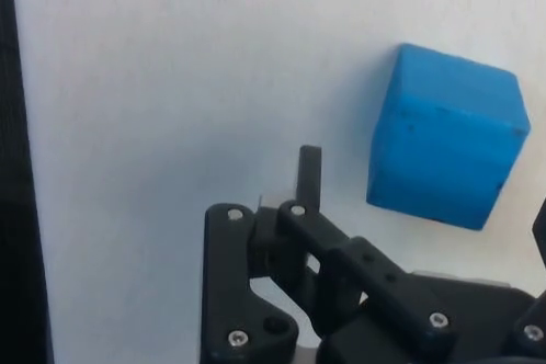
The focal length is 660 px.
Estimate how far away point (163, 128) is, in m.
0.31
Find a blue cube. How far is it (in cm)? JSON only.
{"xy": [452, 131], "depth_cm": 24.5}
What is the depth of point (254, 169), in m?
0.32
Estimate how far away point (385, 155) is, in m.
0.26
